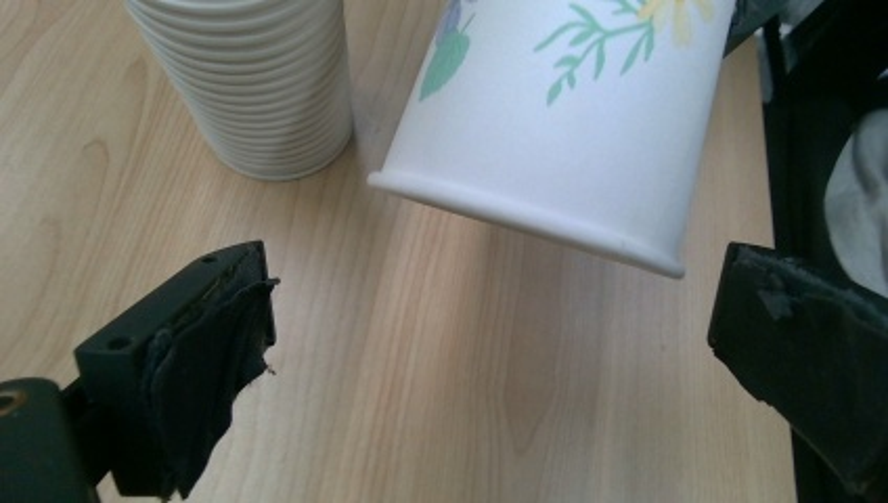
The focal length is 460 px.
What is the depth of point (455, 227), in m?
0.224
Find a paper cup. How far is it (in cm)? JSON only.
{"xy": [547, 143], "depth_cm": 7.1}
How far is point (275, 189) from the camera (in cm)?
22.0
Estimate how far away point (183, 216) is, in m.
0.209
